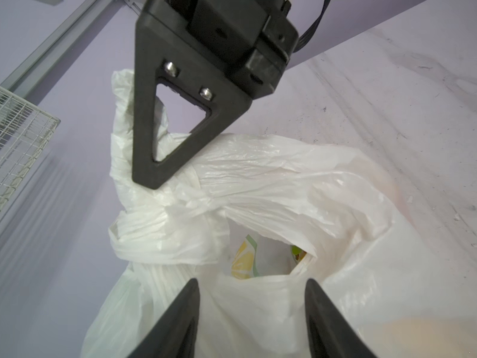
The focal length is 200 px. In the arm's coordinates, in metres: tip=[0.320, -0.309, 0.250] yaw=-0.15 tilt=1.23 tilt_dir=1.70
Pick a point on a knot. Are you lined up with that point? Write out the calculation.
Knot: pixel (170, 223)
Spot straight below the gripper: (369, 322)
Offset right in the image ≈ -0.047 m
Offset up in the image ≈ 0.039 m
Image right, in the arm's axes = (cos(yaw), sin(yaw)) = (cos(-0.15), sin(-0.15)) = (0.989, -0.149)
Image up, in the arm's axes = (-sin(yaw), cos(yaw)) = (0.149, 0.989)
Move = offset right * image right + offset up * image up = -0.047 * (0.989, -0.149) + 0.039 * (0.149, 0.989) = (-0.041, 0.046) m
New position = tip + move = (0.320, -0.309) + (-0.041, 0.046) = (0.279, -0.263) m
Distance to move = sqrt((-0.041)^2 + 0.046^2) = 0.062 m
Lined up (within 0.02 m)? 0.062 >= 0.02, so no
